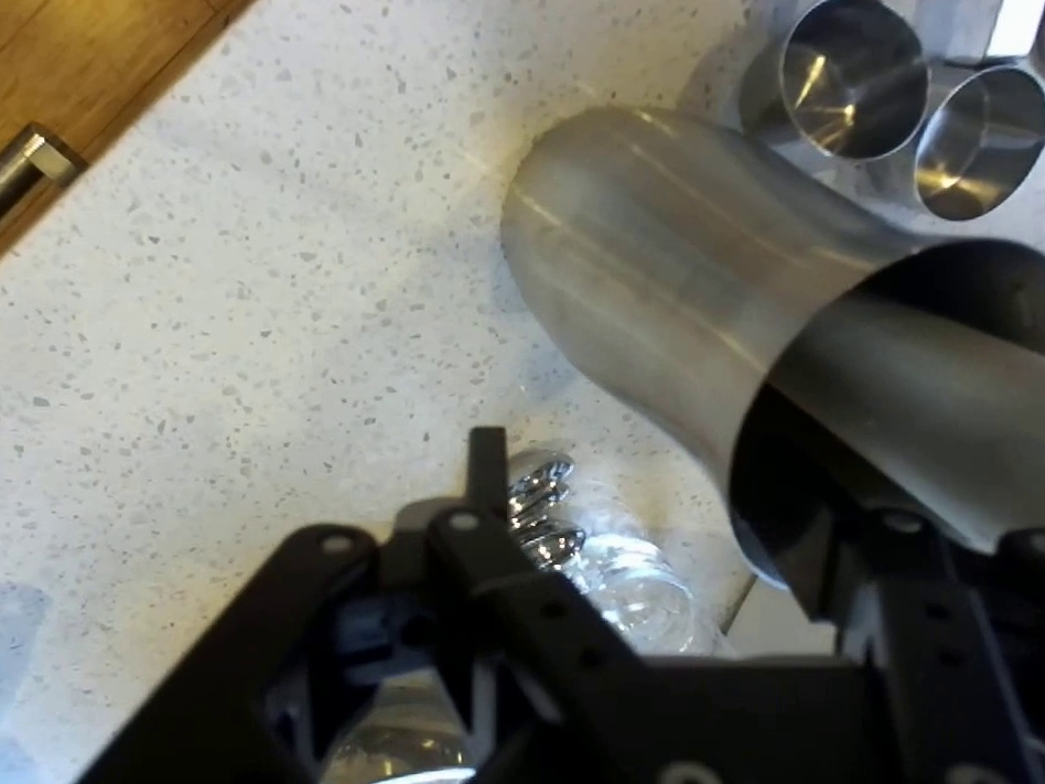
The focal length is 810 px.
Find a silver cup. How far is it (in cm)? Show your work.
Location: (836, 79)
Edges: (784, 35), (897, 148)
Size in the image = √((897 - 784)² + (148 - 35)²) = 160 px
Physical size ≈ 5.3 cm
Depth = focal length × physical size / size in the image = 810 × 5.3 / 160 = 26.8 cm
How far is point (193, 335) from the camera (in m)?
0.277
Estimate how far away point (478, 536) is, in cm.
12.0
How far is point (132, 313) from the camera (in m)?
0.268
